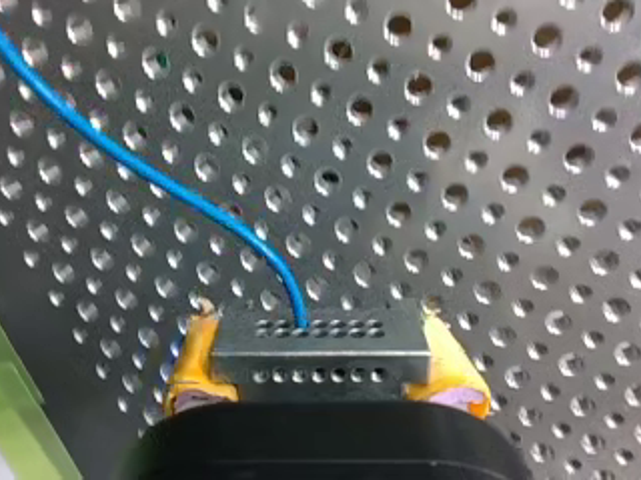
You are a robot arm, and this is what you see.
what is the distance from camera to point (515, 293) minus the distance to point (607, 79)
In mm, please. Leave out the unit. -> 34
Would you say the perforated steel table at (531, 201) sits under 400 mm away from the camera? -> Yep
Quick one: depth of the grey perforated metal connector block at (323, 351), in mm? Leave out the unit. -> 108
